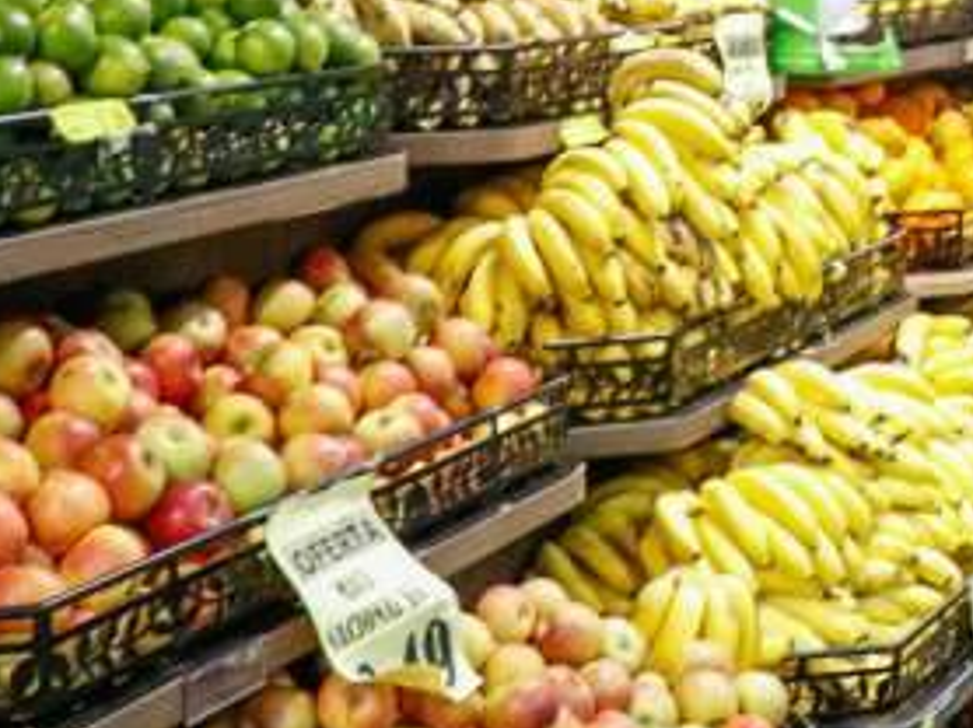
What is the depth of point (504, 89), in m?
3.336
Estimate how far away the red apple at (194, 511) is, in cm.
234.3
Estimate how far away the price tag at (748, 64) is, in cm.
397.5
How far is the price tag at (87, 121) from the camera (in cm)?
239.6
